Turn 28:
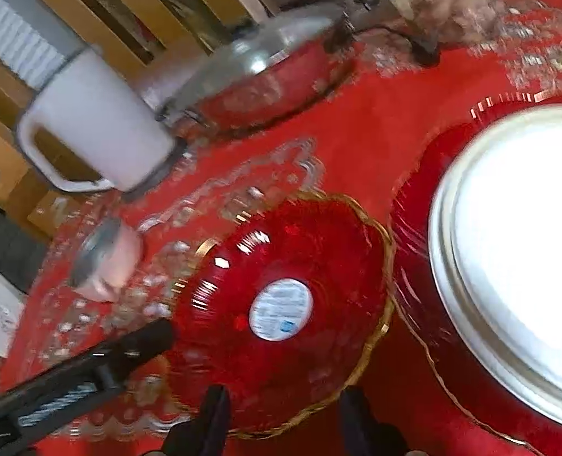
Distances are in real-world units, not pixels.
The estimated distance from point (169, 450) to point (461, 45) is 45.0 cm.
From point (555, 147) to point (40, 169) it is 58.6 cm.
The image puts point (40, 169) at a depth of 43.8 cm.
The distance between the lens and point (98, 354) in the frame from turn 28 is 12.3 cm.
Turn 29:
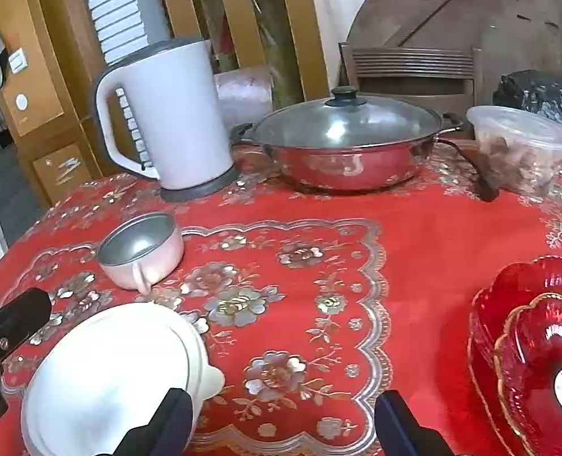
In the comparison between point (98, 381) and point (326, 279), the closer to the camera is point (98, 381).
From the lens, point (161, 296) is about 34.7 cm away.
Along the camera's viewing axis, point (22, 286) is 44.2 cm out.
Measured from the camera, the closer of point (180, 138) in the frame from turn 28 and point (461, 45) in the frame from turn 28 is point (461, 45) in the frame from turn 28.
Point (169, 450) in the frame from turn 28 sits 7.3 cm from the camera.
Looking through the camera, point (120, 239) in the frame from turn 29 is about 40.2 cm away.
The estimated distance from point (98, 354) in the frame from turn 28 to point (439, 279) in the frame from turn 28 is 13.6 cm.
